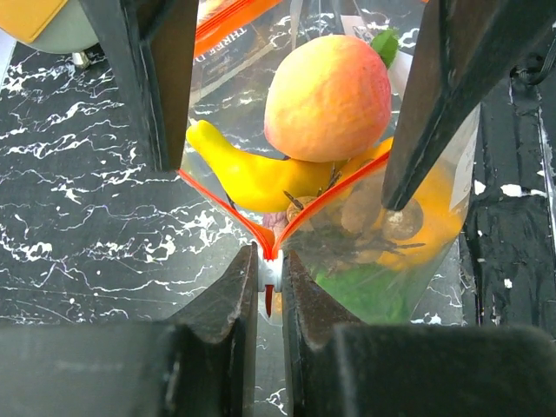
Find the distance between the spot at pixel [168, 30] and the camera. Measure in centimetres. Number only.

9.6

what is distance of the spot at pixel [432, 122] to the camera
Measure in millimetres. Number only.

95

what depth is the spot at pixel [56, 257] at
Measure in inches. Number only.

19.3

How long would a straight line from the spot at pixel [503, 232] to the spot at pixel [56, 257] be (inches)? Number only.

20.6

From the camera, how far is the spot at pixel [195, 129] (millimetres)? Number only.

217

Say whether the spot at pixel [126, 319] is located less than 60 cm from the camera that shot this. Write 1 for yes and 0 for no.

1

